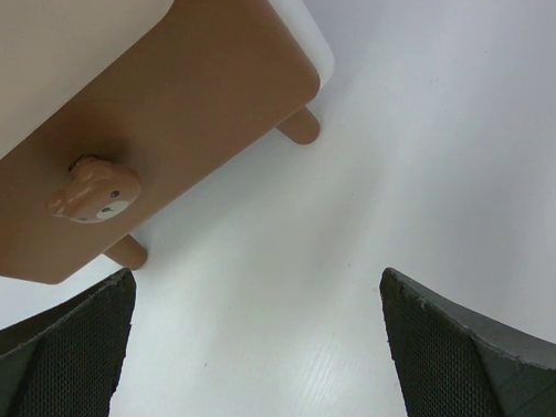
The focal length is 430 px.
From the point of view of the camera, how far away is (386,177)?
377 millimetres

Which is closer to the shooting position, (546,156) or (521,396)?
(521,396)

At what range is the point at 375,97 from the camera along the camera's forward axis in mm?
406

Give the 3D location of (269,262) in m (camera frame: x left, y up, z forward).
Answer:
(0.009, -0.051, 0.406)

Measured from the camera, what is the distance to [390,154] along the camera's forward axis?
38.1cm

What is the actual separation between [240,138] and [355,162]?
0.382ft

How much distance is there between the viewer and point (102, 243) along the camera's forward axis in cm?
37.6

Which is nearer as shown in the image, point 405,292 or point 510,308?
point 405,292

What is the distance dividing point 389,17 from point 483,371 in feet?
1.352

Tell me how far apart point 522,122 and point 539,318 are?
0.147m

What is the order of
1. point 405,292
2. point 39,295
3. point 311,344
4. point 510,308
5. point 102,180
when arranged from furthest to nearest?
point 39,295 > point 311,344 > point 510,308 > point 102,180 > point 405,292

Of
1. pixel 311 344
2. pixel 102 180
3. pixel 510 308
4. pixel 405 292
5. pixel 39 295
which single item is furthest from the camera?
pixel 39 295

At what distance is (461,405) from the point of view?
91 millimetres

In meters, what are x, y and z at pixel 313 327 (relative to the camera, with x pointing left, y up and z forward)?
(-0.030, -0.102, 0.367)

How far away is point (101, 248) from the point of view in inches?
15.01

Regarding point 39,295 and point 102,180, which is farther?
point 39,295

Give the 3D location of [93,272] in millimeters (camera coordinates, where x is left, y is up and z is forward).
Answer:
(226, -78, 517)

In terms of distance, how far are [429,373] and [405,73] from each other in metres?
0.343

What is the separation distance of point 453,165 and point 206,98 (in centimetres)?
20.4

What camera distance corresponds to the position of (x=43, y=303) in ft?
1.786

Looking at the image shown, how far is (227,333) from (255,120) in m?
0.203

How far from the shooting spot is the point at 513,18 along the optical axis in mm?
367

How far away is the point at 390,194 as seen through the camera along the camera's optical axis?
1.215 ft
